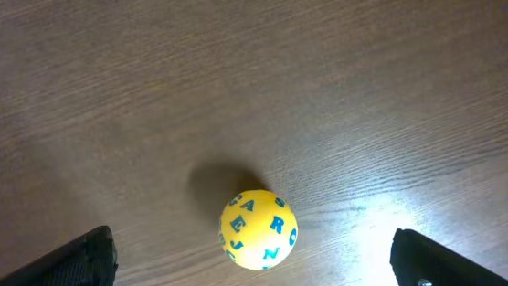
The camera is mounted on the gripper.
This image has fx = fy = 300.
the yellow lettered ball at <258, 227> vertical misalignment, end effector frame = down by 8.8 centimeters
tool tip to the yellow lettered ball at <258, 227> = 13.7 centimeters
